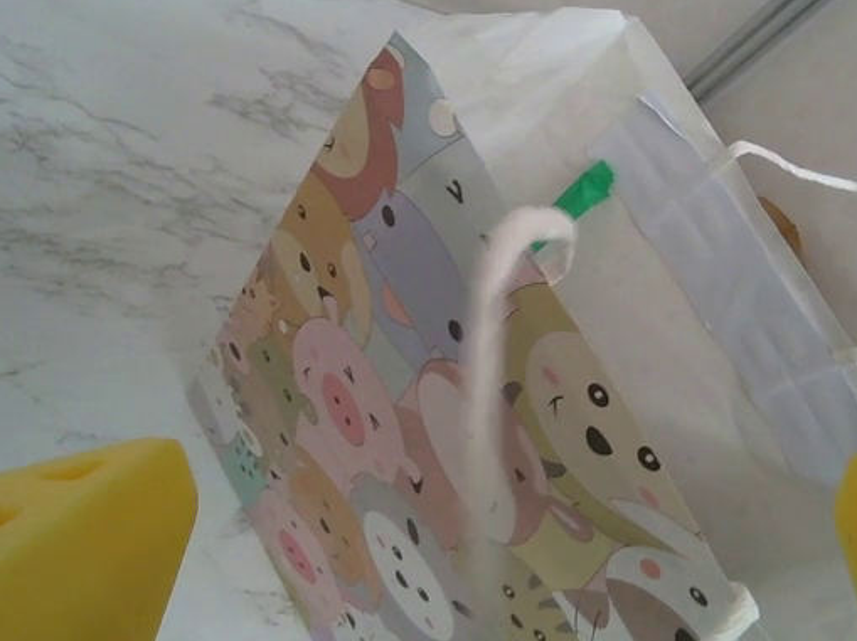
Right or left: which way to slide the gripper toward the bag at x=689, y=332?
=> right
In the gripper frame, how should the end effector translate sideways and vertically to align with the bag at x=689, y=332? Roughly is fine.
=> 7 centimeters right / 8 centimeters down
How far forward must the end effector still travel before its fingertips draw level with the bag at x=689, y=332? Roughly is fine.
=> 15 centimeters
